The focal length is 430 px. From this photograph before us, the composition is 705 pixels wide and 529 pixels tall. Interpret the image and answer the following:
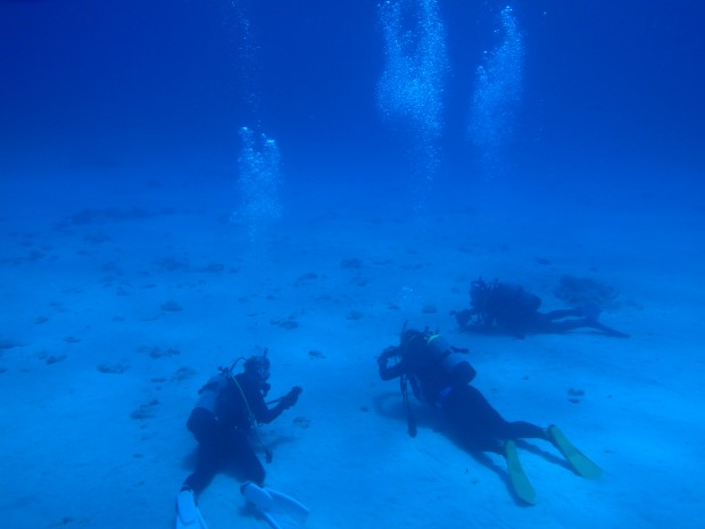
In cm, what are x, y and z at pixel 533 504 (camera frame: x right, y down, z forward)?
(245, 324, 586)

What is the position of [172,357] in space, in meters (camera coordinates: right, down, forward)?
(-4.52, 2.34, 10.91)

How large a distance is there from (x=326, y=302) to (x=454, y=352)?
7.70 metres

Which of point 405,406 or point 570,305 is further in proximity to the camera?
point 570,305

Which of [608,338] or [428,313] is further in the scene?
[428,313]

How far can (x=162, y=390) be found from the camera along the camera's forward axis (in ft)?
30.8

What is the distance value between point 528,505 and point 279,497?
335 centimetres

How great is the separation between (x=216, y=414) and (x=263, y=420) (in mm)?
727

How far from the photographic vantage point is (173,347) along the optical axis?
11367 mm

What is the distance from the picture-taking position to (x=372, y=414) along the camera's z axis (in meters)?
8.47

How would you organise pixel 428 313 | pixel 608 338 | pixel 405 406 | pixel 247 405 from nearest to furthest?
pixel 247 405, pixel 405 406, pixel 608 338, pixel 428 313

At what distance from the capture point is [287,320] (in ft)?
43.3

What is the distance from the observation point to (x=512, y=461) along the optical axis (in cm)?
636

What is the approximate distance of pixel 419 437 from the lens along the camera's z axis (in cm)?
764

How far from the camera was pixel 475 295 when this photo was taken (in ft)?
39.3

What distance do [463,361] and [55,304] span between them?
1325 centimetres

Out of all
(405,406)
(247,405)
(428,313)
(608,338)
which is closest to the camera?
(247,405)

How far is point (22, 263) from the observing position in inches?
722

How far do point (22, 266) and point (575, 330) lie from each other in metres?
20.7

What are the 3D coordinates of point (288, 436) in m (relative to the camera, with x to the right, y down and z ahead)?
(-1.16, 3.11, 7.87)

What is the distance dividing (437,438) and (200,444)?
3924 mm

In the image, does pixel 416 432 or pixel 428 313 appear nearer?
pixel 416 432

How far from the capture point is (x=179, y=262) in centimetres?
1941
